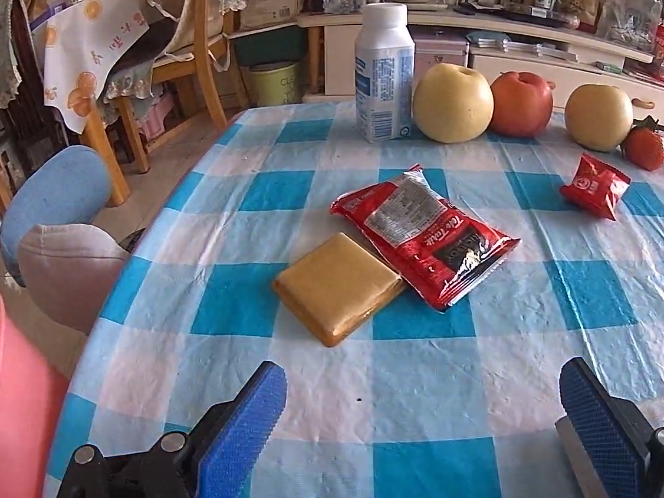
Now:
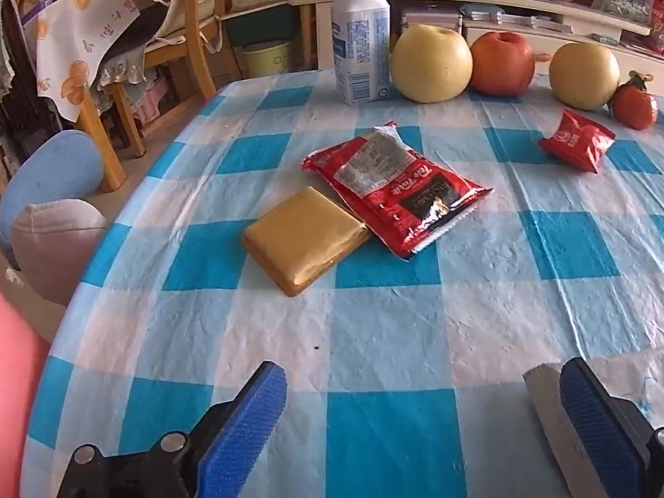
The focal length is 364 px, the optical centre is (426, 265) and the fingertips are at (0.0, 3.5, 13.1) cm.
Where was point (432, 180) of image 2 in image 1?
[464, 232]
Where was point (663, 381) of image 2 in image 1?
out of view
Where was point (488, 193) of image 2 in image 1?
[516, 244]
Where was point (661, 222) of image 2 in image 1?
out of view
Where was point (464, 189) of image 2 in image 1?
[493, 239]
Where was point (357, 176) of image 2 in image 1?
[388, 224]
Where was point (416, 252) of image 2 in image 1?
[451, 305]
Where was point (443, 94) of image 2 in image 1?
[465, 135]
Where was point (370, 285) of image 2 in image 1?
[408, 338]
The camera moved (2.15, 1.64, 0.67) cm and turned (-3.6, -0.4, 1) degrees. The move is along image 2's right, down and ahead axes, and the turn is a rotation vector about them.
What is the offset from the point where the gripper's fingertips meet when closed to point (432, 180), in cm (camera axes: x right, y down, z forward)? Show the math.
Match in image 1: (464, 232)
Lens distortion: small
Without the rotation = (464, 232) rotated by (3.6, 0.4, -1) degrees = (466, 208)
Disparity in x = 466 - 432 = 34 px
Pixels from centre = 466 - 426 = 40 px
Depth = (focal length * move right - pixels from centre * move ahead) / disparity = (364 * 2.15 - 40 * 0.67) / 34 = (782.6 - 26.8) / 34 = 755.8 / 34 = 22.2 cm
Right of the camera = (x - centre x) * depth / focal length = (432 - 426) * 22.2 / 364 = 0.4 cm
Down from the camera = (y - centre y) * depth / focal length = (180 - 265) * 22.2 / 364 = -5.2 cm
From the fingertips = (right, down, depth) - fingertips = (0.4, -5.2, 22.2) - (0.0, 3.5, 13.1) = (0.4, -8.7, 9.1) cm
Between the fingers? no
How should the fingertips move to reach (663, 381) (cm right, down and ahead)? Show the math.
Match in image 1: out of view, so can't triangulate
Estimated depth: about 14.0 cm
Right of the camera: about 11.3 cm
Down from the camera: about 5.5 cm
From the fingertips = (right, down, depth) - fingertips = (11.3, 5.5, 14.0) - (0.0, 3.5, 13.1) = (11.3, 2.0, 0.9) cm
Between the fingers? no
